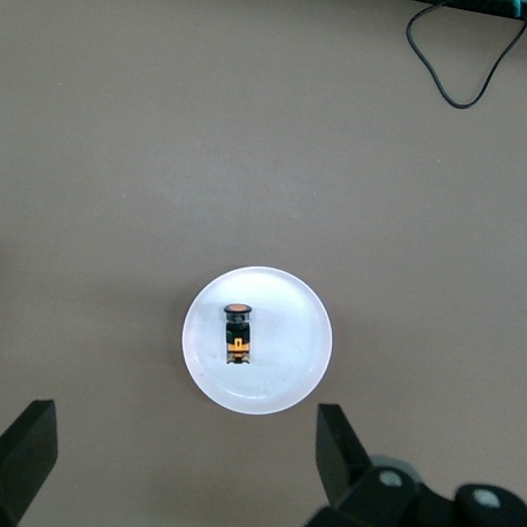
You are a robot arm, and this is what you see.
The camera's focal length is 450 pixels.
Input: Tell me how much farther the gripper must advance to line up with the plate seen at (292,367). Measure in cm. Answer in a sentence.
Output: Only counting the approach direction, the plate seen at (292,367) is forward of the fingertip plane by 38.7 cm.
Input: Advance the TCP 60 cm along its approach direction: would it remain short of the switch seen at (239,331)? (yes/no)
Output: No.
Input: What lateral correction lines the TCP up with the plate seen at (292,367)? Measure in cm. Answer in a sentence.
Output: Laterally, the plate seen at (292,367) lies away from the gripper tips by 10.6 cm right.
Input: Lateral shift needed to align the end effector with the switch seen at (239,331)? Measure in cm. Answer in a sentence.
Output: For the fingers to line up with the switch seen at (239,331), the hand should shift 3.7 cm right.
